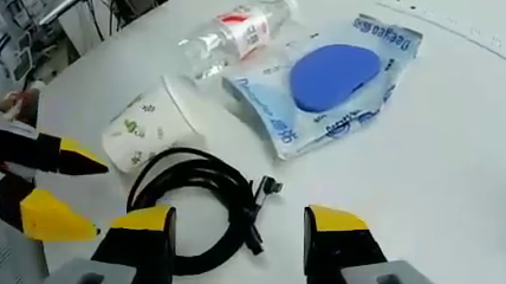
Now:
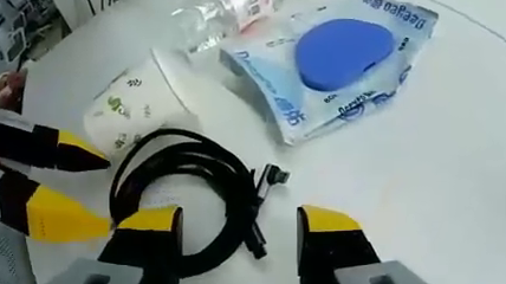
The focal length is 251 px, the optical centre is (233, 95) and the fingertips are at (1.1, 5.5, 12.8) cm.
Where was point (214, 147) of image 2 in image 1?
[218, 163]
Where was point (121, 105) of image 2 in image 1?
[136, 128]
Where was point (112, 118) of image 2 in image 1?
[129, 139]
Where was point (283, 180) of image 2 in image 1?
[277, 190]
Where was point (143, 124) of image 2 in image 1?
[157, 144]
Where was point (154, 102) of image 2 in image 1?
[166, 125]
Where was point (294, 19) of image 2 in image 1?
[289, 47]
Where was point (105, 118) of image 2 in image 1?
[122, 139]
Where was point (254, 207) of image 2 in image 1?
[252, 212]
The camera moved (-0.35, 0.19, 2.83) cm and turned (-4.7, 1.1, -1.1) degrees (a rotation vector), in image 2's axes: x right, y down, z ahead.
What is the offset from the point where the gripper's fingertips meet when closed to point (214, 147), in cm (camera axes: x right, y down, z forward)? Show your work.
Match in image 1: (218, 163)
Lens distortion: small
With the camera's turn undone = (218, 163) rotated by (4.7, -1.1, 1.1) degrees = (212, 141)
Disparity in y = 141 - 147 = -6 px, too small to triangulate
Depth by eye ~ 17.4 cm
Right of the camera = (x - centre x) * depth / focal length = (214 - 233) * 17.4 / 251 = -1.3 cm
Down from the camera = (y - centre y) * depth / focal length = (147 - 95) * 17.4 / 251 = 3.6 cm
From the fingertips = (right, down, depth) - fingertips = (-1.3, 3.6, 17.4) - (1.1, 5.5, 12.8) = (-2.4, -1.9, 4.6) cm
Is that point where the fingertips would close? no
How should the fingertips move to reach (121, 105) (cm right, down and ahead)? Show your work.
Match in image 1: (136, 128)
Lens distortion: too large to triangulate
Depth by eye ~ 16.7 cm
Right of the camera ~ -8.1 cm
Down from the camera ~ 0.8 cm
From the fingertips = (right, down, depth) - fingertips = (-8.1, 0.8, 16.7) - (1.1, 5.5, 12.8) = (-9.2, -4.7, 3.9) cm
Is that point where the fingertips would close? no
